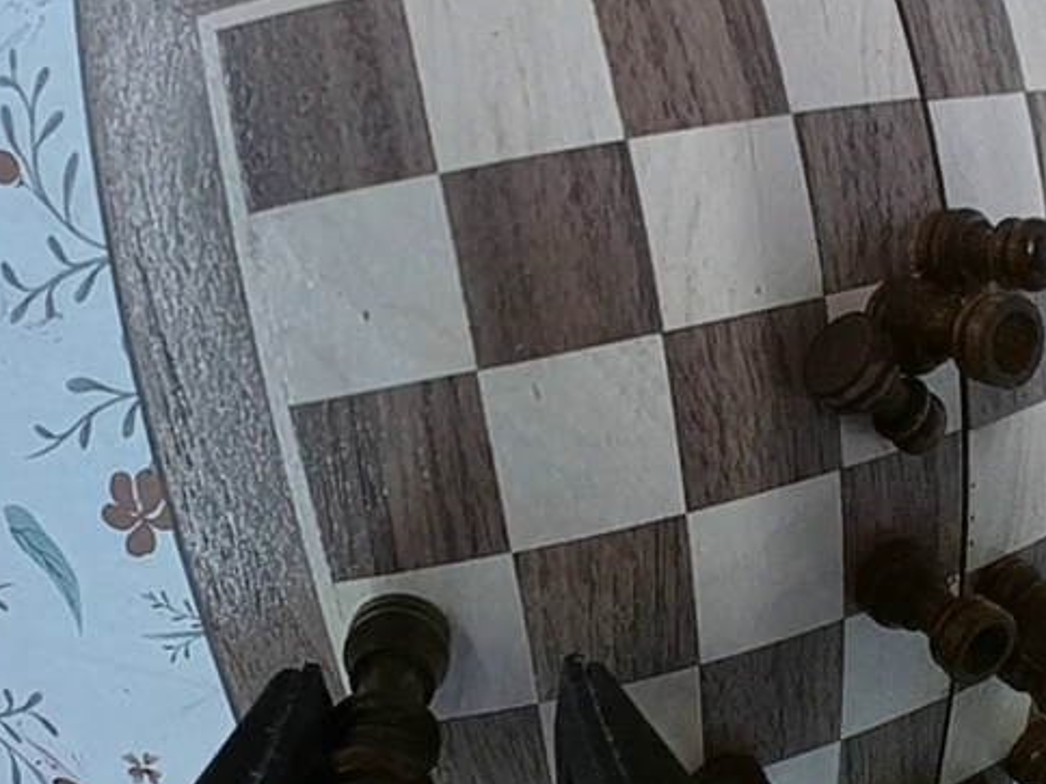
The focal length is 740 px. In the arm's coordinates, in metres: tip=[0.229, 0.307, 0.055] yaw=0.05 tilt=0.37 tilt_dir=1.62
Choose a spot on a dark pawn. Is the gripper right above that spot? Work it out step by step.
Dark pawn: at (850, 359)
Where the gripper would land: (439, 697)
Error right in the image ≈ 0.064 m
Error up in the image ≈ 0.044 m
Image right, in the arm's axes = (cos(yaw), sin(yaw)) = (cos(0.05), sin(0.05)) = (0.999, 0.050)
Image up, in the arm's axes = (-sin(yaw), cos(yaw)) = (-0.050, 0.999)
Move = error right × image right + error up × image up = 0.064 × (0.999, 0.050) + 0.044 × (-0.050, 0.999) = (0.062, 0.047) m
New position = tip + move = (0.229, 0.307) + (0.062, 0.047) = (0.291, 0.354) m
Distance to move = √(0.062² + 0.047²) = 0.078 m
Lined up (within 0.02 m)? 0.078 ≥ 0.02, so no
